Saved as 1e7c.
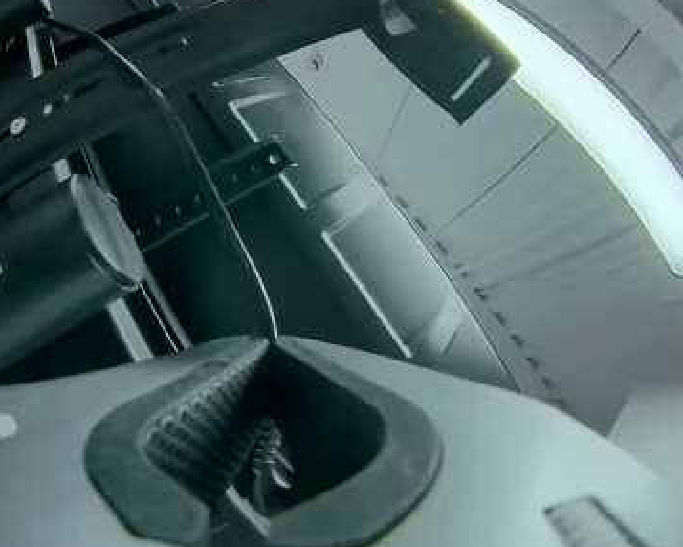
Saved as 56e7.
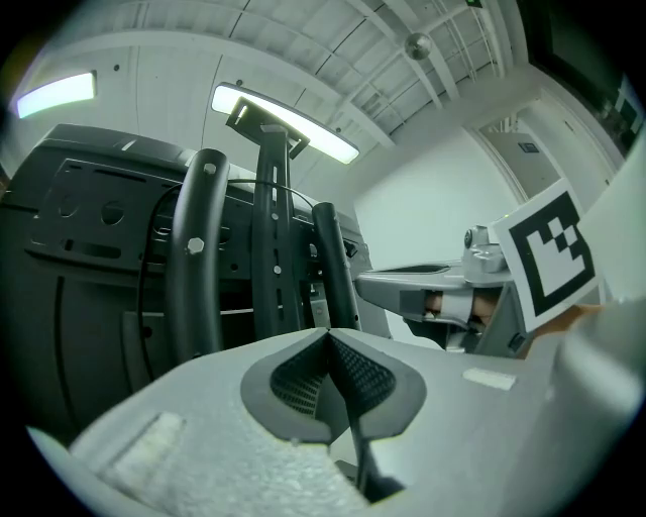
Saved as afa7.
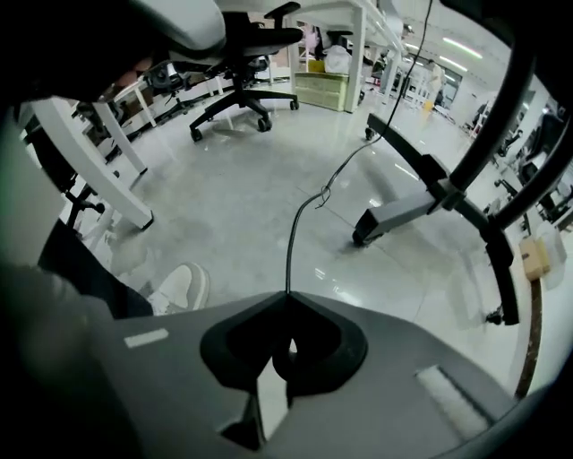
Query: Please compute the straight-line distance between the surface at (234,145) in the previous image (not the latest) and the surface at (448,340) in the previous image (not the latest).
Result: About 189.2 cm apart.
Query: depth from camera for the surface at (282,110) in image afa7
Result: The camera is 68.6 cm from the surface at (282,110) in image afa7.
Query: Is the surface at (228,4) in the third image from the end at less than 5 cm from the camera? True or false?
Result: false
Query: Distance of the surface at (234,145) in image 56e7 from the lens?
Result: 120.1 cm from the camera.
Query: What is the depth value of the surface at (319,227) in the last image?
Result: 27.9 cm, roughly.
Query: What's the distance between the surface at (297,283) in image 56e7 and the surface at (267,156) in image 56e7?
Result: Straight line: 25.6 cm.
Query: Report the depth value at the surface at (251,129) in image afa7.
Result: The depth is 54.2 cm.
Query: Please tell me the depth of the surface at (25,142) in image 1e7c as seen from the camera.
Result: I'd say 8.5 cm.
